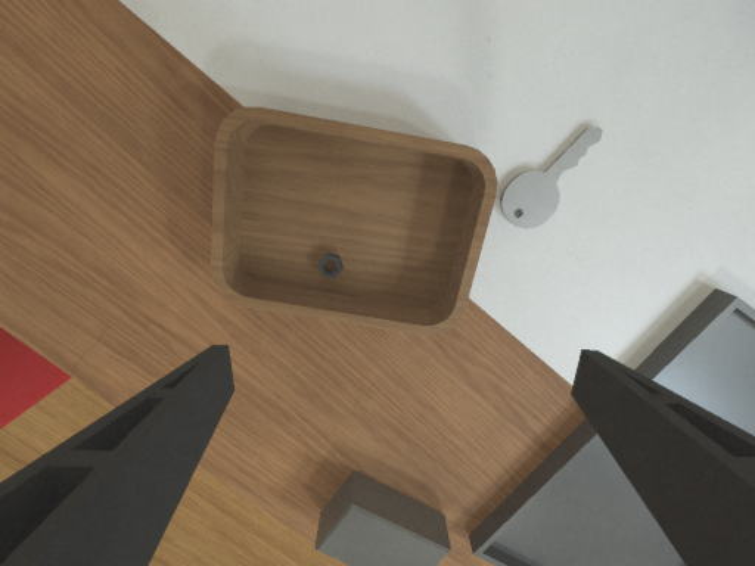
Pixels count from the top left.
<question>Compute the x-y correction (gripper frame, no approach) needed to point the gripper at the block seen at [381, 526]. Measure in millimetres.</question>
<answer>left by 6 millimetres, down by 124 millimetres</answer>
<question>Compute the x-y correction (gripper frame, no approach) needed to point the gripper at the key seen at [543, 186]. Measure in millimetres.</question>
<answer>right by 63 millimetres, up by 47 millimetres</answer>
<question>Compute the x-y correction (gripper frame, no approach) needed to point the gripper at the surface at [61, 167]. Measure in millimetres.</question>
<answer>left by 144 millimetres, up by 55 millimetres</answer>
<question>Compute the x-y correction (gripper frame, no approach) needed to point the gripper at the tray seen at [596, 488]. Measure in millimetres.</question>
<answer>right by 117 millimetres, down by 120 millimetres</answer>
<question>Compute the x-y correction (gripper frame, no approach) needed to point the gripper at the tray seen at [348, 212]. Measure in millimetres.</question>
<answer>left by 20 millimetres, up by 36 millimetres</answer>
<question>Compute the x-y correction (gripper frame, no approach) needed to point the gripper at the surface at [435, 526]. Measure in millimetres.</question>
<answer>right by 25 millimetres, down by 138 millimetres</answer>
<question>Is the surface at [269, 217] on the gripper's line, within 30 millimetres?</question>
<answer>no</answer>
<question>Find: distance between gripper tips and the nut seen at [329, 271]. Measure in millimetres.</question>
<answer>71 millimetres</answer>
